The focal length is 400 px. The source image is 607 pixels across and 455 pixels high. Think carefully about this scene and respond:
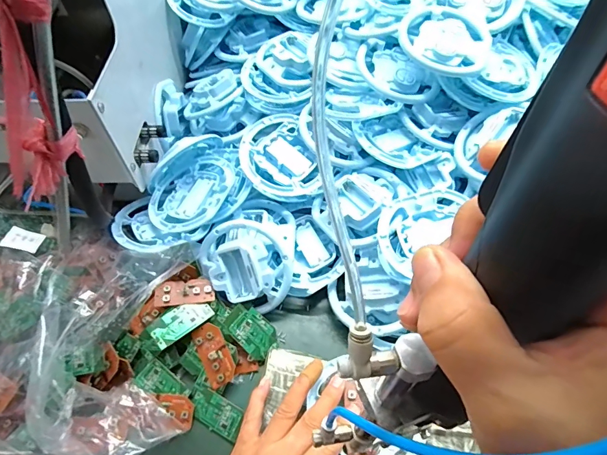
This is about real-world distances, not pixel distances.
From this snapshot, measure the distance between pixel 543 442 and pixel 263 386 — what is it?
0.290m

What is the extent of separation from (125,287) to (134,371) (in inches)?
3.73

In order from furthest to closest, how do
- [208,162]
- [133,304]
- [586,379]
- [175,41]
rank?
[175,41]
[208,162]
[133,304]
[586,379]

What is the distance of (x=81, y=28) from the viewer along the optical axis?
0.509 metres

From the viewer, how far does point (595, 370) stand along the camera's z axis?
10.7 cm

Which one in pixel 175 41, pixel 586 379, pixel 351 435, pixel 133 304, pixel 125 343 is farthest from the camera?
pixel 175 41

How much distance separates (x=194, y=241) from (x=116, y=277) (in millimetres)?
94

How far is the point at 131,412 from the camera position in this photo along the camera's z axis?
14.65 inches

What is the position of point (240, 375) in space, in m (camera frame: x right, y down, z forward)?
(-0.063, 0.149, 0.401)

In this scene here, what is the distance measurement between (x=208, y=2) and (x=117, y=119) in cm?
24.6

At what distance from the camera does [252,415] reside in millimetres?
342

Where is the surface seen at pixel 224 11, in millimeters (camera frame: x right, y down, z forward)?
(-106, -291, 538)

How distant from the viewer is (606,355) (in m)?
0.107

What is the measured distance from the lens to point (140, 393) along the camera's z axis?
0.382m

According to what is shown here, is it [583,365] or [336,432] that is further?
[336,432]

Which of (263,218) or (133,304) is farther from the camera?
(263,218)

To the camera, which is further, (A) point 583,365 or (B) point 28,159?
(B) point 28,159

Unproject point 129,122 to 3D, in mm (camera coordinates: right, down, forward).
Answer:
(-185, -111, 423)

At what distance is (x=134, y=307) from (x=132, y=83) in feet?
0.798

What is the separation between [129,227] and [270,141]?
186 mm

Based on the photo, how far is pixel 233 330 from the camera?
402 mm

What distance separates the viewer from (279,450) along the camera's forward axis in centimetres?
30.9

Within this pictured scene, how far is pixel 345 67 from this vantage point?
0.489 m
